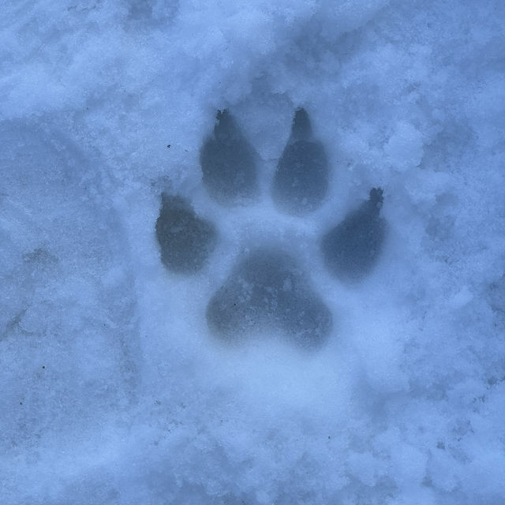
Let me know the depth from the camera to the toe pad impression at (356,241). Roughly 269mm.
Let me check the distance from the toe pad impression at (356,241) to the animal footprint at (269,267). Around 32mm, point to point.
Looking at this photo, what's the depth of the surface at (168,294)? 267mm from the camera.
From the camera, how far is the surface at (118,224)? The camera is 269mm from the surface at (118,224).
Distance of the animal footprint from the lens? I'd estimate 270mm.
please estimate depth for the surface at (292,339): About 270mm from the camera.
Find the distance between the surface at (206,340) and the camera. I'd estimate 267mm.
